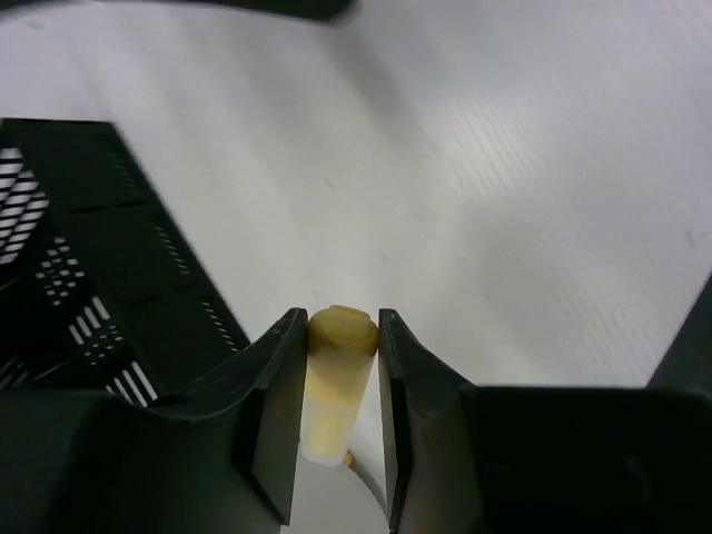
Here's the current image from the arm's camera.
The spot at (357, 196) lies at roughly 292 millimeters from the camera.
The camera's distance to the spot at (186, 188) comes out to 362 millimeters.
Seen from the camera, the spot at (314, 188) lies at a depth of 306 millimeters.
